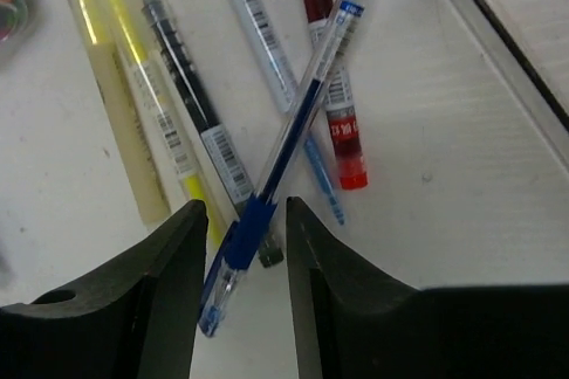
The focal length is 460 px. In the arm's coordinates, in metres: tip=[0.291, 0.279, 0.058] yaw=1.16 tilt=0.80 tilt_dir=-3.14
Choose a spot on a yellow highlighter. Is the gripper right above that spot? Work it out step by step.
Yellow highlighter: at (102, 50)
Where the gripper would land: (266, 194)
Gap right in the image: about -0.075 m
Gap up in the image: about 0.054 m
Image right, in the arm's axes = (cos(yaw), sin(yaw)) = (cos(1.16), sin(1.16)) = (0.399, 0.917)
Image up, in the arm's axes = (-sin(yaw), cos(yaw)) = (-0.917, 0.399)
Move = gap right * image right + gap up * image up = -0.075 * (0.399, 0.917) + 0.054 * (-0.917, 0.399) = (-0.079, -0.047) m
New position = tip + move = (0.291, 0.279) + (-0.079, -0.047) = (0.212, 0.232) m
Distance to move = sqrt((-0.079)^2 + (-0.047)^2) = 0.092 m
Lined up (within 0.02 m)? 0.092 >= 0.02, so no
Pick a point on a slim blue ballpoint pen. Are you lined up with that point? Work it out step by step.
Slim blue ballpoint pen: at (240, 245)
Where the gripper would land: (266, 194)
Gap right in the image: about -0.009 m
Gap up in the image: about -0.018 m
Image right, in the arm's axes = (cos(yaw), sin(yaw)) = (cos(1.16), sin(1.16)) = (0.399, 0.917)
Image up, in the arm's axes = (-sin(yaw), cos(yaw)) = (-0.917, 0.399)
Move = gap right * image right + gap up * image up = -0.009 * (0.399, 0.917) + (-0.018) * (-0.917, 0.399) = (0.013, -0.015) m
New position = tip + move = (0.291, 0.279) + (0.013, -0.015) = (0.304, 0.264) m
Distance to move = sqrt(0.013^2 + (-0.015)^2) = 0.01985 m
Lined up (within 0.02 m)? 0.01985 < 0.02, so yes
